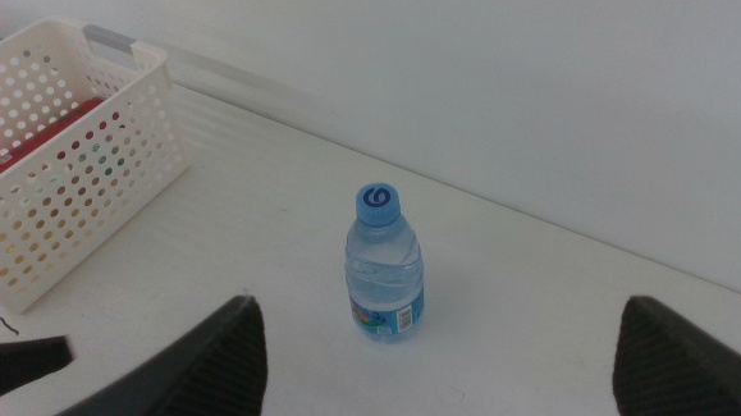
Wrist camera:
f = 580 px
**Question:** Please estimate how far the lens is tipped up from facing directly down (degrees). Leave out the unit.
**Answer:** 43

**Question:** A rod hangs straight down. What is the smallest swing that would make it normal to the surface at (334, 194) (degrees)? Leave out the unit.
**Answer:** 0

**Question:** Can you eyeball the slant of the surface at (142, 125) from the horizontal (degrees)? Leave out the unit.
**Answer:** 84

